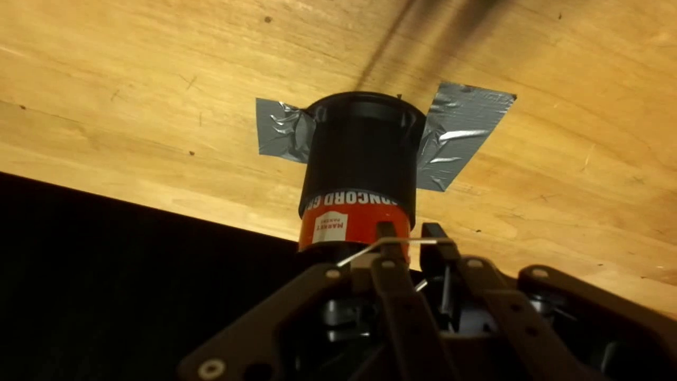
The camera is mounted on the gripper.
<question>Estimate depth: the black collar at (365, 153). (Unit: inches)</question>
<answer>9.5 inches</answer>
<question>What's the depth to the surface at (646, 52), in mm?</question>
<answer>201 millimeters</answer>
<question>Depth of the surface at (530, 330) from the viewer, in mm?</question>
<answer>87 millimeters</answer>
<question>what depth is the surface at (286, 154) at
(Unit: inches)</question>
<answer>12.8 inches</answer>
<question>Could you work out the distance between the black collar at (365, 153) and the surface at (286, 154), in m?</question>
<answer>0.102 meters</answer>
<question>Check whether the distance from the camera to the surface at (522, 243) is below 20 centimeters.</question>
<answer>Nope</answer>
